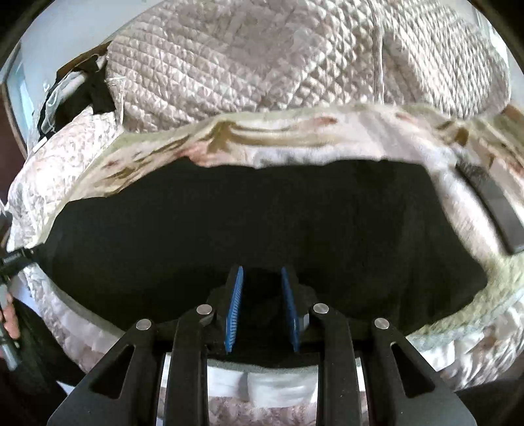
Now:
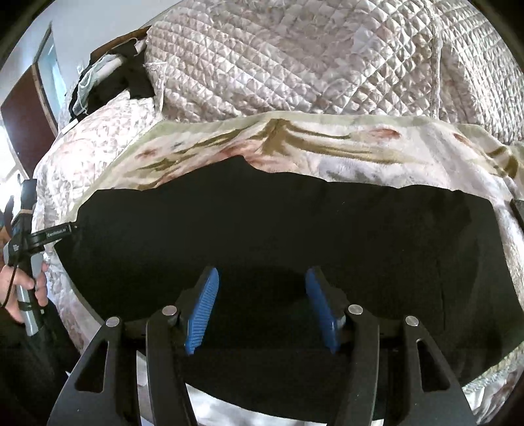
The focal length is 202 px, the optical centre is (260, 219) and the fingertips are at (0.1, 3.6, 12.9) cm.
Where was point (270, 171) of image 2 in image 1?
[210, 166]
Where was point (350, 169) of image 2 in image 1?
[281, 155]
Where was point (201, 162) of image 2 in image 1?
[156, 166]
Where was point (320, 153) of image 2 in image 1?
[258, 146]
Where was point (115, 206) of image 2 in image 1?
[86, 215]
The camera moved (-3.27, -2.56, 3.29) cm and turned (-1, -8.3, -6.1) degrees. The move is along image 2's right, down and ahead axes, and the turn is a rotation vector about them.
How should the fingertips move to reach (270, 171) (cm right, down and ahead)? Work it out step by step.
Same point in image 1: (210, 166)
Lens distortion: too large to triangulate
Depth by eye ≈ 25.1 cm
Right of the camera = (x - centre x) * depth / focal length = (270 - 260) * 25.1 / 202 = 1.2 cm
Down from the camera = (y - centre y) * depth / focal length = (171 - 219) * 25.1 / 202 = -6.0 cm
Offset = (right, down, depth) - fingertips = (1.2, -6.0, 25.1) - (0.1, 3.6, 12.9) = (1.1, -9.6, 12.2) cm
Between the fingers? no
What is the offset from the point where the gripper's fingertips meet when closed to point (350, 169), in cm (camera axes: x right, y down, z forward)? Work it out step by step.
Same point in image 1: (281, 155)
Lens distortion: too large to triangulate
Depth by eye ≈ 22.2 cm
Right of the camera ≈ 10.9 cm
Down from the camera ≈ -6.1 cm
Offset = (right, down, depth) - fingertips = (10.9, -6.1, 22.2) - (0.1, 3.6, 12.9) = (10.8, -9.7, 9.3) cm
Between the fingers? no
